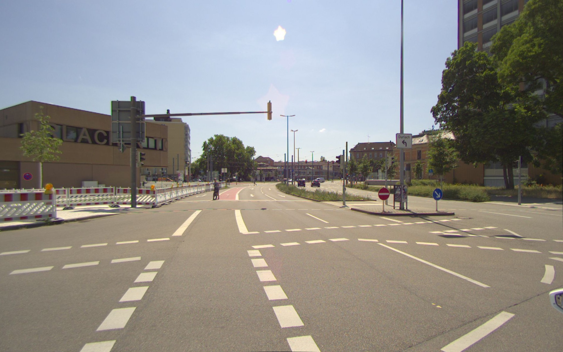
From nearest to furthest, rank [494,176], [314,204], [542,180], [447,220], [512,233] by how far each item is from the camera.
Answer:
[512,233]
[447,220]
[314,204]
[542,180]
[494,176]

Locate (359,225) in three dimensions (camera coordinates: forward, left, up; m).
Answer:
(9.42, -2.49, -1.49)

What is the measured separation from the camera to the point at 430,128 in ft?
100

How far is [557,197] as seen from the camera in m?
23.2

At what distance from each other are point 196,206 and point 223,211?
2.66 metres

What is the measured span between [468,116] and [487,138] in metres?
3.95

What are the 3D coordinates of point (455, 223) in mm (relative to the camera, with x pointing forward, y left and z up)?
(10448, -6231, -1579)

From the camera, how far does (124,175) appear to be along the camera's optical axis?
1170 inches

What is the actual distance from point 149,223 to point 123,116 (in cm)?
1033

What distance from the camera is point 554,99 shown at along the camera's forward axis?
24.2m

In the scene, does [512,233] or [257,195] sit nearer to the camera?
[512,233]

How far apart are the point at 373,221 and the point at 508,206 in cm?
1322

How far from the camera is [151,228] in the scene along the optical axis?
8.61 m

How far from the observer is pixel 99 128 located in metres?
27.5

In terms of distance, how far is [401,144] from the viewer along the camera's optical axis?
1507 centimetres

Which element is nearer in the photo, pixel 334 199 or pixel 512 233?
pixel 512 233

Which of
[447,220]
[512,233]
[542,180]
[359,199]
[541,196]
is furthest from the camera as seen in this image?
[542,180]

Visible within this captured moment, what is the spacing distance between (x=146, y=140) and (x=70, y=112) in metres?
7.85

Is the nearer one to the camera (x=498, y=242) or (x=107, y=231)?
(x=498, y=242)

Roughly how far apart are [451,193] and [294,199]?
16097mm

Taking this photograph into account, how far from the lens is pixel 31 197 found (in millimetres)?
10050

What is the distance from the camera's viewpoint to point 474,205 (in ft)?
60.9

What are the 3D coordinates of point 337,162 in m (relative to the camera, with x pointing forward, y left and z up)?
(19.21, -3.60, 1.02)
